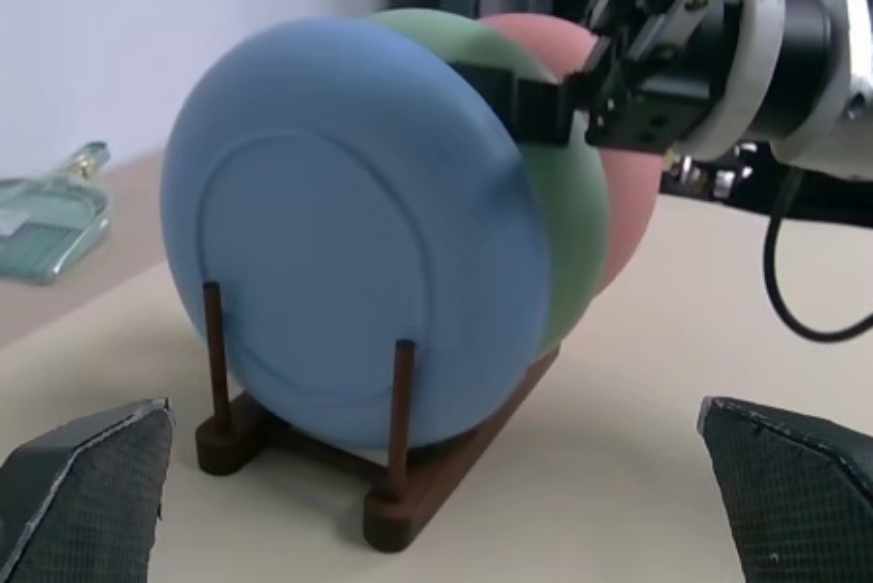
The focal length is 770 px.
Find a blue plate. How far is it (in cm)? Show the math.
Pixel: (349, 188)
Endpoints: (223, 60), (491, 411)
Apparent size = √((491 − 223)² + (411 − 60)²) = 442 px
True size ≈ 17.3 cm
Distance from the camera = focal length × true size ÷ apparent size = 770 × 17.3 ÷ 442 = 30.1 cm
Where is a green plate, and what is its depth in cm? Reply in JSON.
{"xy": [568, 175], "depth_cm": 31.5}
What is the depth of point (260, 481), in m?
0.370
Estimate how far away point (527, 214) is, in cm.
27.4
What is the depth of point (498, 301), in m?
0.277
